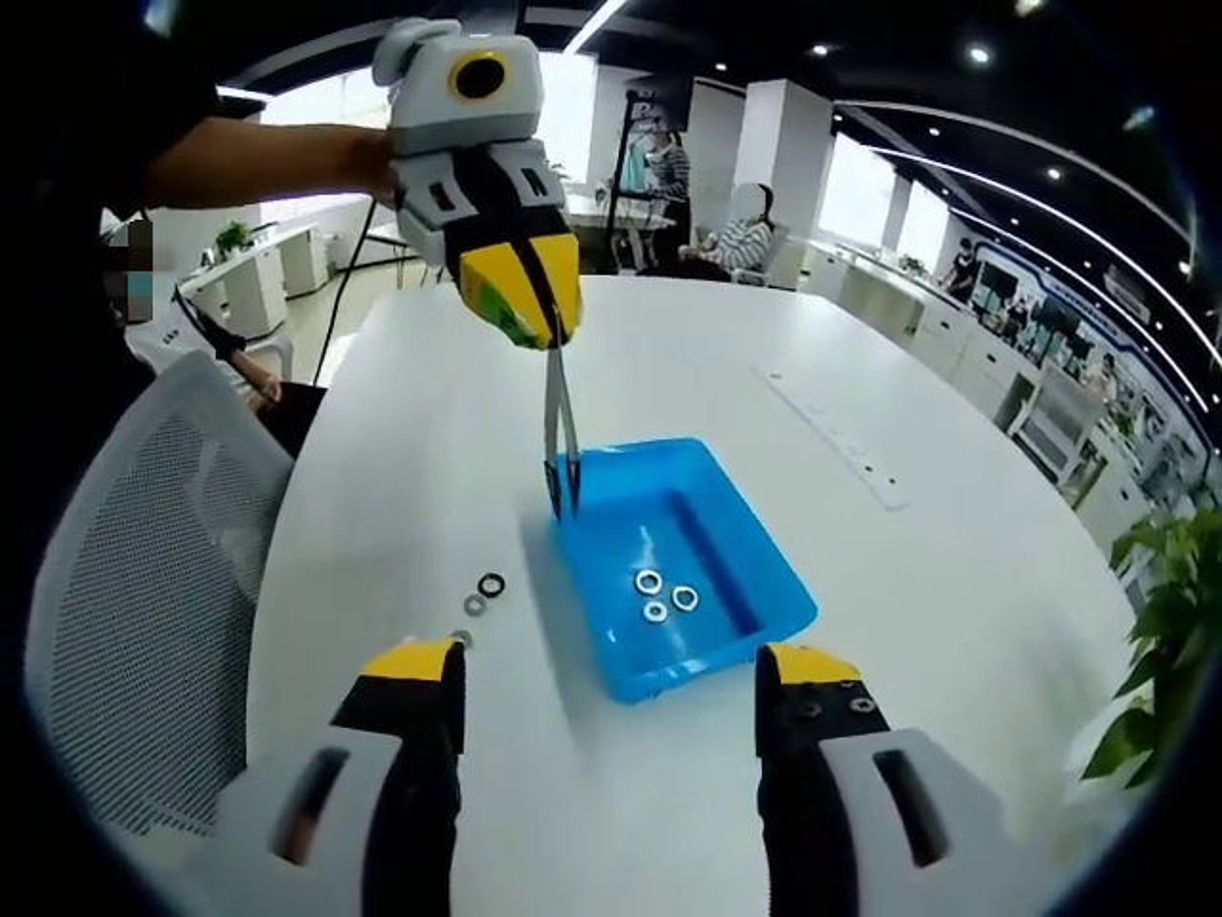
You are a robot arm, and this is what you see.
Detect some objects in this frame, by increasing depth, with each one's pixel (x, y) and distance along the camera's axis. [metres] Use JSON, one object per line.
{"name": "black rubber ring", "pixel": [491, 585], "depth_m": 0.249}
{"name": "metal washer", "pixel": [686, 598], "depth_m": 0.255}
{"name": "metal washer", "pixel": [648, 581], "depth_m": 0.263}
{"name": "blue plastic tray", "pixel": [669, 507], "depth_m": 0.318}
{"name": "white plastic strip", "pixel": [877, 474], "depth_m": 0.388}
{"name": "white cabinet", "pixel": [928, 348], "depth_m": 1.859}
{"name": "white cabinet", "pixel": [304, 255], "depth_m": 2.590}

